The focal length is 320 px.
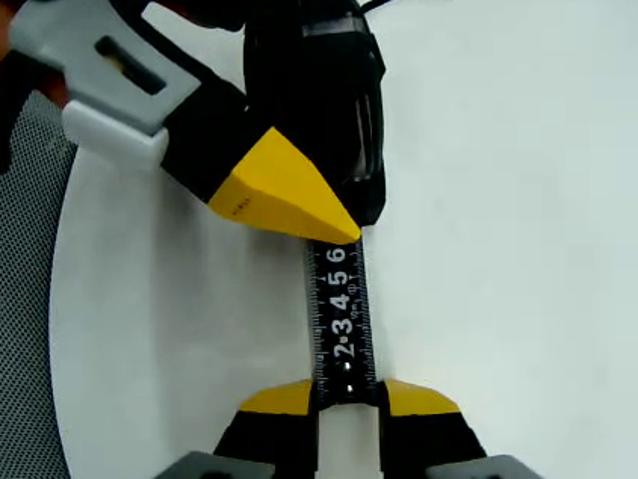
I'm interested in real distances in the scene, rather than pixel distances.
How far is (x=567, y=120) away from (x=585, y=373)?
6.06 inches

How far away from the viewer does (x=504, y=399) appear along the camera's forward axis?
0.112 meters

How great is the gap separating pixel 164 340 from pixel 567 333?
201 millimetres

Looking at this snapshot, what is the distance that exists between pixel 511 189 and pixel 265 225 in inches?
4.89

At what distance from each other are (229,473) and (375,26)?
25.7 centimetres

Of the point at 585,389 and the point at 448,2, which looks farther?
the point at 448,2

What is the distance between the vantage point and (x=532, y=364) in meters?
0.113

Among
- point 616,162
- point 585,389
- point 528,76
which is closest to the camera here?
point 585,389

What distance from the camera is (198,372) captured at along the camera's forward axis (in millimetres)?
138

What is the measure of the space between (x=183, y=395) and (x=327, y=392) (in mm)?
78

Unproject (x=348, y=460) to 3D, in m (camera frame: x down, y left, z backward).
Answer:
(0.097, -0.010, -0.116)

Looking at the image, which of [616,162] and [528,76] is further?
[528,76]

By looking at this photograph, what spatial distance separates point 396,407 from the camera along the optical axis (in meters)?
0.083

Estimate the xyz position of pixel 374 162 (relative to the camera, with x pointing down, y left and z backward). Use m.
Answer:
(-0.027, -0.019, -0.107)

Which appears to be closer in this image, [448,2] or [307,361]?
[307,361]

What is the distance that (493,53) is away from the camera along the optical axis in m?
0.172

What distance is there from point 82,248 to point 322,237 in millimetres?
179

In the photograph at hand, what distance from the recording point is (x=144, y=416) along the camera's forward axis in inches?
5.30

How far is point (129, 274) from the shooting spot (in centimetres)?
16.1

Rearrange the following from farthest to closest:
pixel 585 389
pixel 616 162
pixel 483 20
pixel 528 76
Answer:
pixel 483 20, pixel 528 76, pixel 616 162, pixel 585 389

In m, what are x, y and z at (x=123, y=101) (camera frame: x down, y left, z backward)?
(-0.034, 0.051, -0.065)

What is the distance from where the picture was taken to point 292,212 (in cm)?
9.2

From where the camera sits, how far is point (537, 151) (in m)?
0.145
